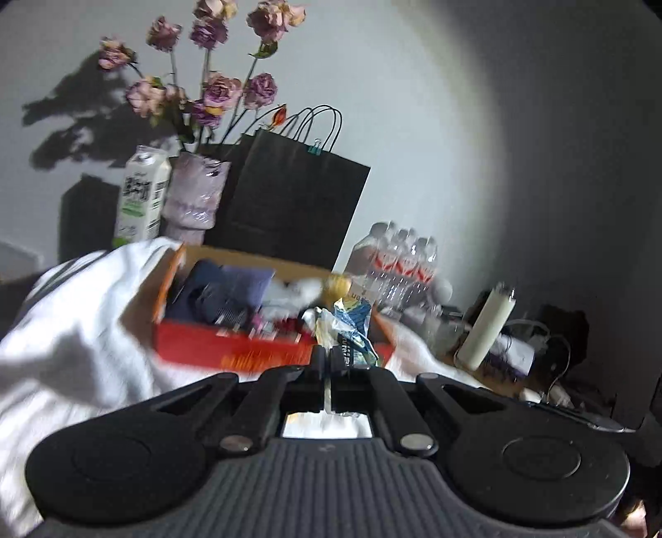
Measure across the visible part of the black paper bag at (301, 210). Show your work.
Actual size ≈ 25.1 cm
Edges: (236, 186), (347, 227)
Size in pixels = √((347 - 236)² + (227 - 186)²) = 118 px
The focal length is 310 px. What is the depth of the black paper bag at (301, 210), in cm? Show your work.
Distance = focal length × actual size / size in pixels = 310 × 25.1 / 118 = 65.9 cm
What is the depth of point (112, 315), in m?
0.340
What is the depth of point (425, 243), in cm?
81.7
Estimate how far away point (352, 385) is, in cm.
9.7
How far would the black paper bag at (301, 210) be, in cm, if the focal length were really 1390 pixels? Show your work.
Distance = focal length × actual size / size in pixels = 1390 × 25.1 / 118 = 295.7 cm
